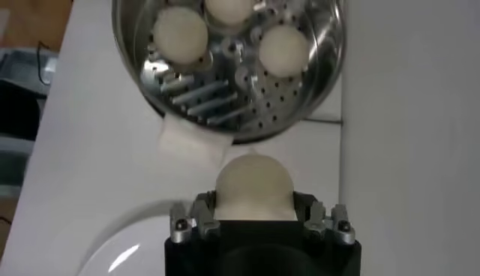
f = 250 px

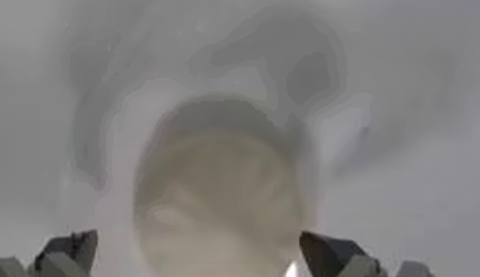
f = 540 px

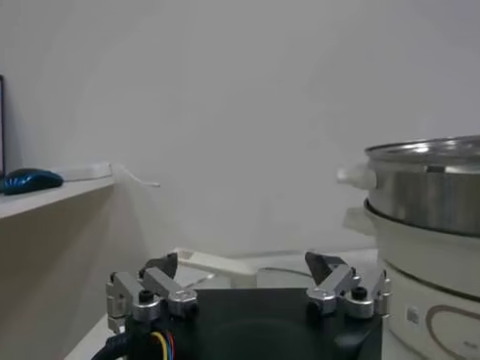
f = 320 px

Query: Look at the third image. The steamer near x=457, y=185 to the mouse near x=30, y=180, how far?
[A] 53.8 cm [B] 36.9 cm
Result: A
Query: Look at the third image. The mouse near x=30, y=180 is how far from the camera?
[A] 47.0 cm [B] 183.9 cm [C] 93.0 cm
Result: A
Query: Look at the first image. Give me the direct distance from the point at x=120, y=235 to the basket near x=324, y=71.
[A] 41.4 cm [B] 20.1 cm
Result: A
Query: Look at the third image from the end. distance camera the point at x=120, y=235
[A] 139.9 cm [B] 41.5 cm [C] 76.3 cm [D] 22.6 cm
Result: B
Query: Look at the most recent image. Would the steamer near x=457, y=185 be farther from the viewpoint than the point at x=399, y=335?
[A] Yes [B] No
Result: B
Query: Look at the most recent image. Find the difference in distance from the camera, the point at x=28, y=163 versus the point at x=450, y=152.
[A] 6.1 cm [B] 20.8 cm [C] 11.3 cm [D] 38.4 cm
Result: D
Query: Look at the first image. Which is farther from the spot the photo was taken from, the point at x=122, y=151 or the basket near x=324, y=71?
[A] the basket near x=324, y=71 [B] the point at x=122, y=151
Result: B
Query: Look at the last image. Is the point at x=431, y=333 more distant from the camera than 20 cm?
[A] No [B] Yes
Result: B
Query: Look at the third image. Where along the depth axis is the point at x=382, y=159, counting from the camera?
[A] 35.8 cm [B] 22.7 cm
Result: A
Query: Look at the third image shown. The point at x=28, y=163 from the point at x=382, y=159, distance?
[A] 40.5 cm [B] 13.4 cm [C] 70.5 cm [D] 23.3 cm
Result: C
